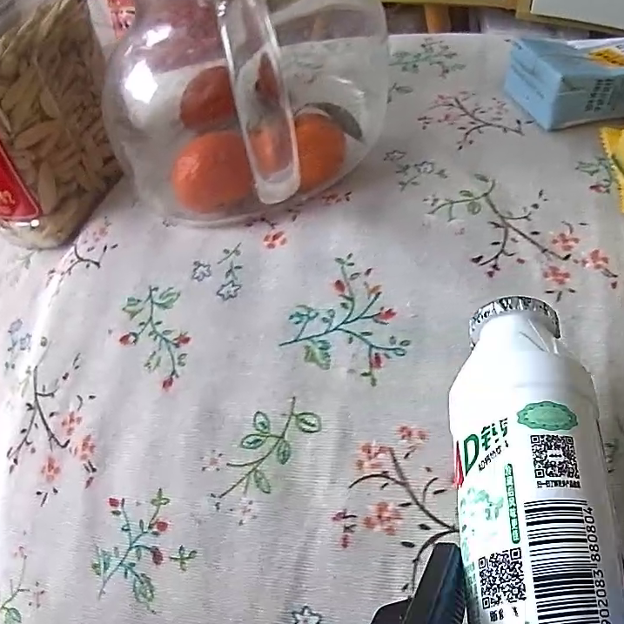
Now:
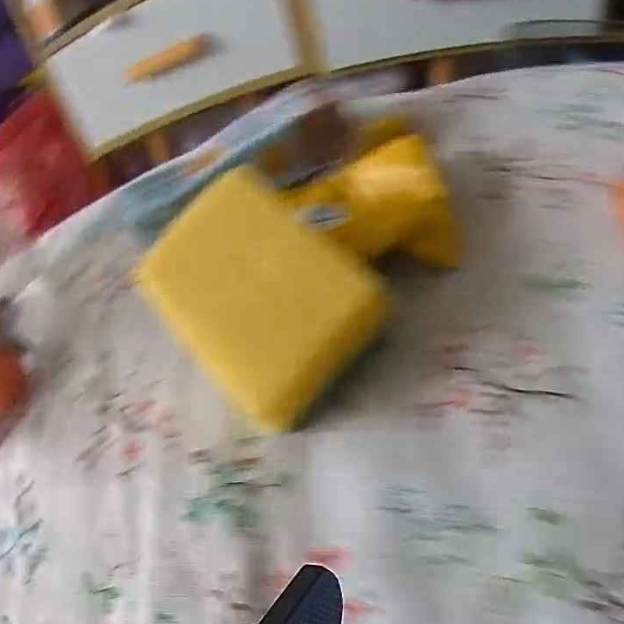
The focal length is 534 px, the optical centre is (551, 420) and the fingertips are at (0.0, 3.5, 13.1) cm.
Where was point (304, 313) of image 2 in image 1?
out of view
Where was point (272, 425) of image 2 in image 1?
out of view
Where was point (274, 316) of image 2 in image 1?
out of view
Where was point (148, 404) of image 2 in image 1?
[569, 239]
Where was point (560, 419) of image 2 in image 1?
out of view
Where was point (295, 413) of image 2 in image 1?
out of view
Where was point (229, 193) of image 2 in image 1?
out of view
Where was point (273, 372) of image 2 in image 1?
out of view
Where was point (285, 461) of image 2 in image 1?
out of view
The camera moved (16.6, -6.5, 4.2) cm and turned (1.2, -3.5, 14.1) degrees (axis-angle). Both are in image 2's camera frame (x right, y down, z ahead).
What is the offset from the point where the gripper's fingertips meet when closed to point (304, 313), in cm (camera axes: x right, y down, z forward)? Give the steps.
Match in image 1: out of view, so can't triangulate
Estimated depth ≈ 15.2 cm
Right of the camera ≈ -7.7 cm
Down from the camera ≈ -3.3 cm
From the fingertips = (right, down, depth) - fingertips = (-7.7, -3.3, 15.2) - (0.0, 3.5, 13.1) = (-7.7, -6.8, 2.1) cm
Would the fingertips close on that exact spot? no
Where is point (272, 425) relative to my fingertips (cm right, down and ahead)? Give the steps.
Match in image 1: out of view, so can't triangulate
Estimated depth ≈ 15.8 cm
Right of the camera ≈ -9.1 cm
Down from the camera ≈ 0.2 cm
From the fingertips = (right, down, depth) - fingertips = (-9.1, 0.2, 15.8) - (0.0, 3.5, 13.1) = (-9.1, -3.3, 2.7) cm
Would the fingertips close on that exact spot? no
